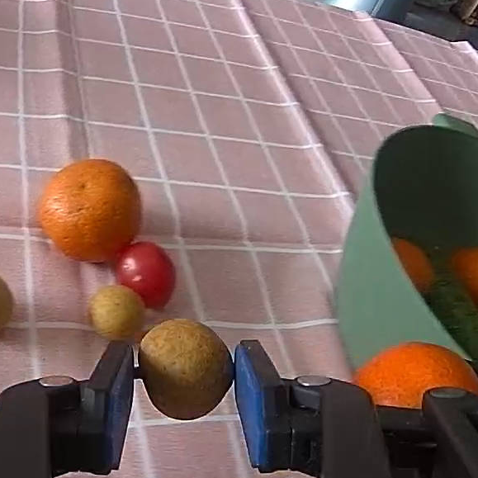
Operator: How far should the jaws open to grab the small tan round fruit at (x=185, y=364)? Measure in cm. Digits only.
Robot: 2.2
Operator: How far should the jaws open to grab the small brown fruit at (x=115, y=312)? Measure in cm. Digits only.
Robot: 2.2
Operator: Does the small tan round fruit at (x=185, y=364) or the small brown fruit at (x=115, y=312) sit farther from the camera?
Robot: small brown fruit
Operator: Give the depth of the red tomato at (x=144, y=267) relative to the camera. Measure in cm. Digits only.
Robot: 26.1
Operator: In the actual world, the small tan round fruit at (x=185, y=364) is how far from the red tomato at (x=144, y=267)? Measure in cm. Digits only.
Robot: 12.2
